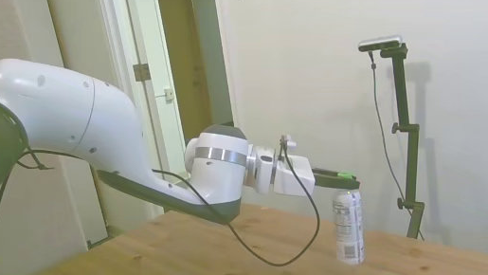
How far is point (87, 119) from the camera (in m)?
0.485
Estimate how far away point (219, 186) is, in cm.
64.0
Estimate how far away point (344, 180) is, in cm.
74.9
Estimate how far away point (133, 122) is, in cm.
53.0
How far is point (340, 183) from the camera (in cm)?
74.9
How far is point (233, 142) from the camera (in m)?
0.657
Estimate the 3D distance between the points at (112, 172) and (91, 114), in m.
0.091
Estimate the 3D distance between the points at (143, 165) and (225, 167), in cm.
14.7
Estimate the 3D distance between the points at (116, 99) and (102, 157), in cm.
8.3
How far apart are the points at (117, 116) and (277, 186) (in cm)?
30.9
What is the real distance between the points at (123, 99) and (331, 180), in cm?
42.0
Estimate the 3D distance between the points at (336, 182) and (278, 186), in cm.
13.5
